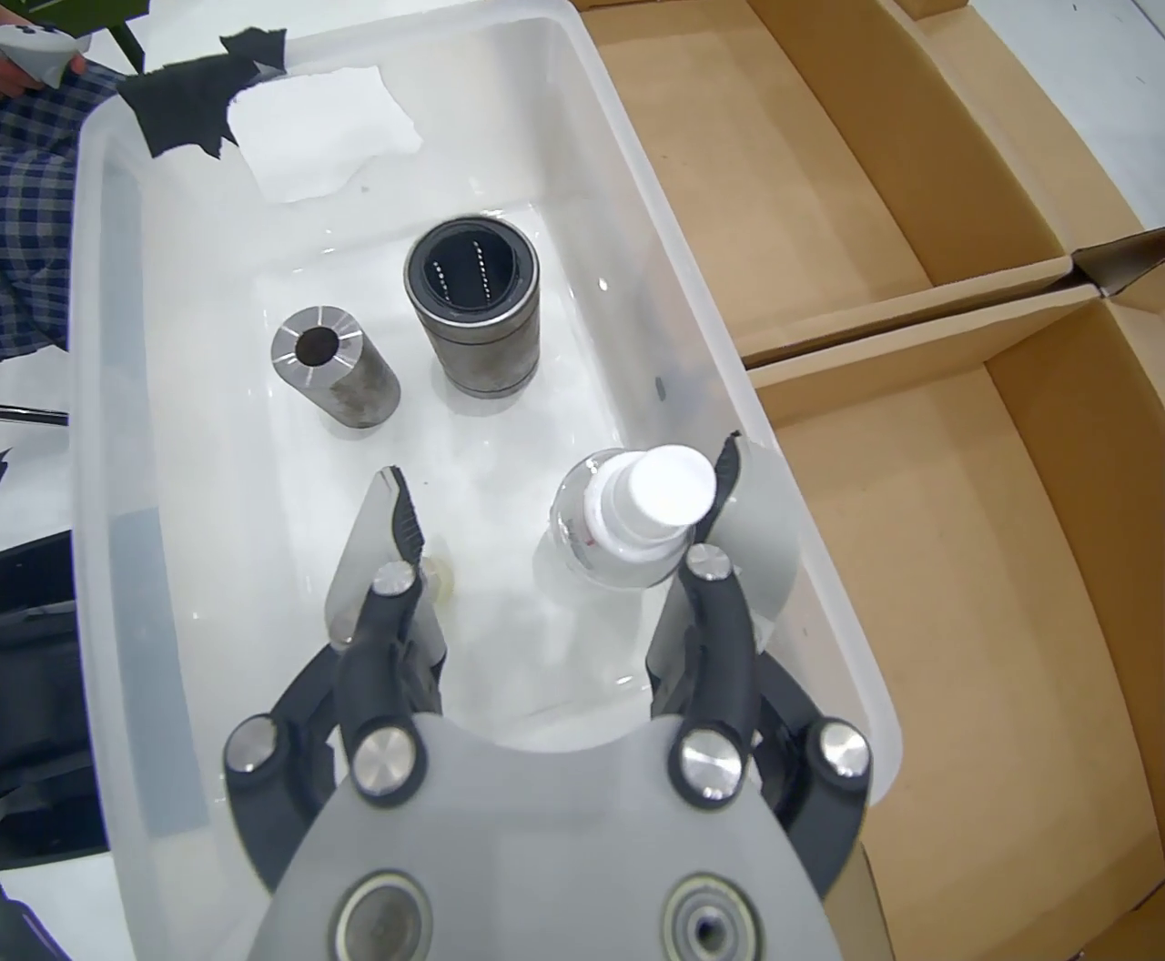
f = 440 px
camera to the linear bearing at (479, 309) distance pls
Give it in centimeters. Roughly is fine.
16 cm

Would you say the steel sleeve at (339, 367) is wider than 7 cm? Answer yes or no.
No

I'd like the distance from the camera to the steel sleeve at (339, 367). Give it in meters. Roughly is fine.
0.17 m

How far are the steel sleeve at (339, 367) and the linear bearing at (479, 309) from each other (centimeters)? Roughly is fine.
6 cm

